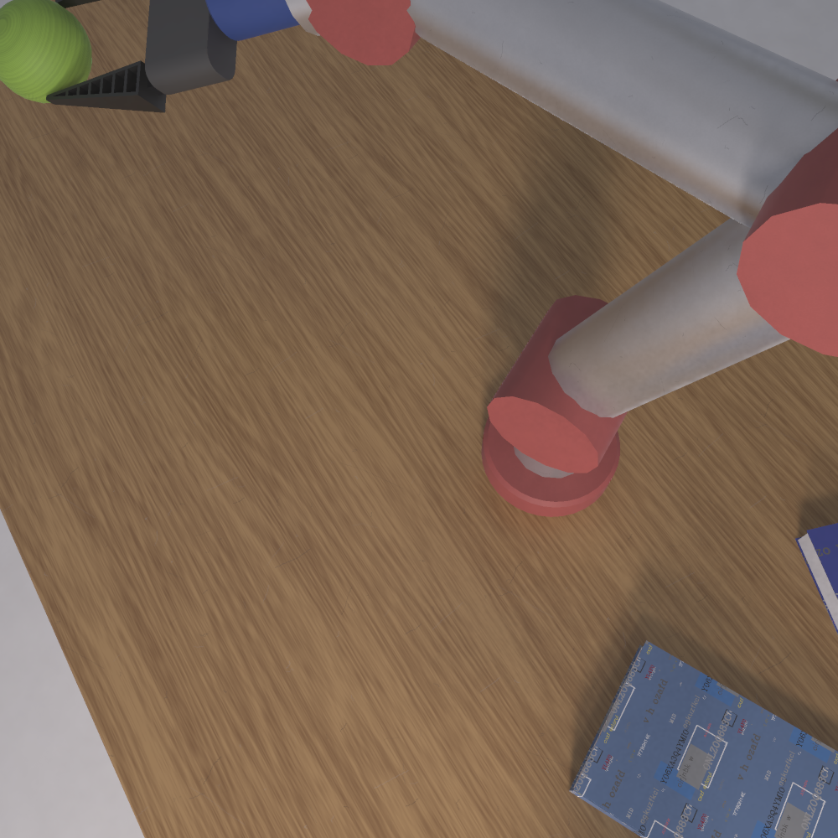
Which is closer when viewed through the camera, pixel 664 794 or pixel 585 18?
pixel 585 18

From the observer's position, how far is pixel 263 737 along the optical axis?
27.26 inches

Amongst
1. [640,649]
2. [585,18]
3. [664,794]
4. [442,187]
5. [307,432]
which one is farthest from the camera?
[442,187]

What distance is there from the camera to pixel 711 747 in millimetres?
665

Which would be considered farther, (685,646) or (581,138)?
(581,138)

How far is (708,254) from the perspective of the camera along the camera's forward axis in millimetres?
447

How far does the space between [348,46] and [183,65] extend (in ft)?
0.419

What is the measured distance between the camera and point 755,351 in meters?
0.472

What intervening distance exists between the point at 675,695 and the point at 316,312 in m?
0.510

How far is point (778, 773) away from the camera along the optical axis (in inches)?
25.82

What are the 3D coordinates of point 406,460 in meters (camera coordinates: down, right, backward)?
(0.041, -0.012, -0.800)

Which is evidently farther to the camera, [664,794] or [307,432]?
[307,432]

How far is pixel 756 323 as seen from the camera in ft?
1.426

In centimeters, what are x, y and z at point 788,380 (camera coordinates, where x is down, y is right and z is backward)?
(-4.0, 37.7, -83.5)

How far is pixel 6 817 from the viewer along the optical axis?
51.94 inches

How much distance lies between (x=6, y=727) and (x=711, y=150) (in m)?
1.446

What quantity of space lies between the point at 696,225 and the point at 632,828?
62.4cm

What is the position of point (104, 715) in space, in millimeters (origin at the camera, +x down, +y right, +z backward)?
(254, -270, -701)

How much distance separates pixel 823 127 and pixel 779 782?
0.521 m

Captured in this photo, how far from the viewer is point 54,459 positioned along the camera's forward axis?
0.802 m

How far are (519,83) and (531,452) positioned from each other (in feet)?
1.007

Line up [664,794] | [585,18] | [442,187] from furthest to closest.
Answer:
1. [442,187]
2. [664,794]
3. [585,18]

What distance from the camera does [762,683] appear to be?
70.8cm
